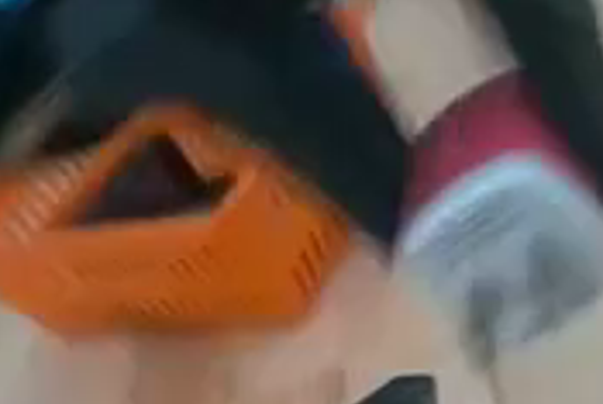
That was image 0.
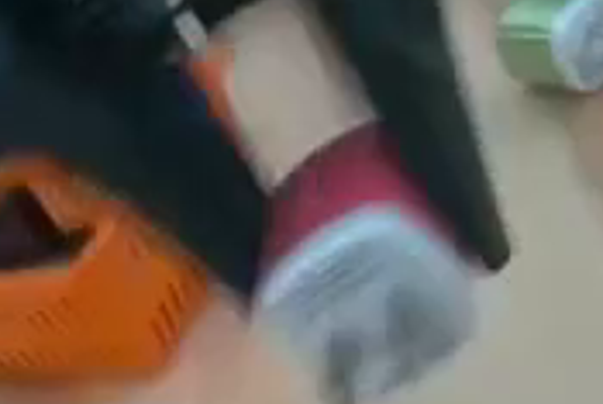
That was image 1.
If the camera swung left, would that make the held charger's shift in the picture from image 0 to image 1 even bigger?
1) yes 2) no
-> 2) no
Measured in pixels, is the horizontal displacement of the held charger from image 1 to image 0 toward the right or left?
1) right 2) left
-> 1) right
